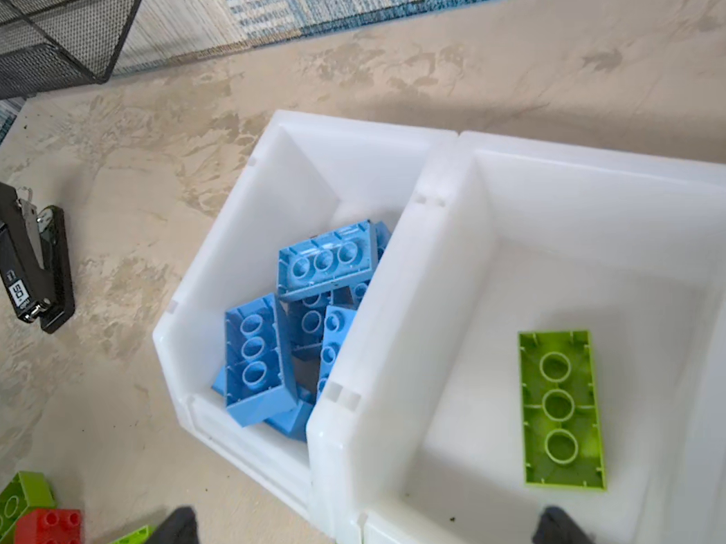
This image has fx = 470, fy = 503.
If things can only be pushed rightward in the camera's view, which of the lime green lego at pixel 562,415 or the blue studded rectangular brick at pixel 261,381 should be pushed to widen the gap between them?
Answer:
the lime green lego
Suppose a light puff of air blows the blue studded rectangular brick at pixel 261,381 slightly toward the camera's right. Do the blue studded rectangular brick at pixel 261,381 and the lime green lego at pixel 562,415 end up further apart or closer together?
Answer:
closer together
